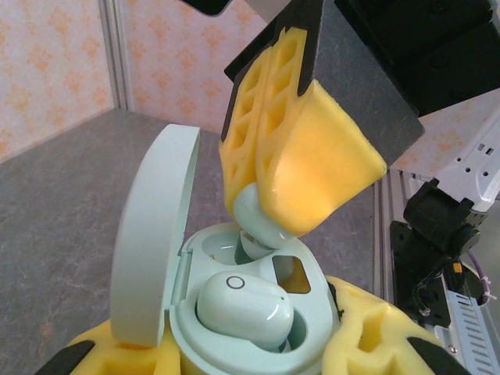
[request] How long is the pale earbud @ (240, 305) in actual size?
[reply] approx. 2.0 cm
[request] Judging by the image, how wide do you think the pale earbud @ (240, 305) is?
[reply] approx. 1.3 cm
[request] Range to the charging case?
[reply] approx. 5.3 cm
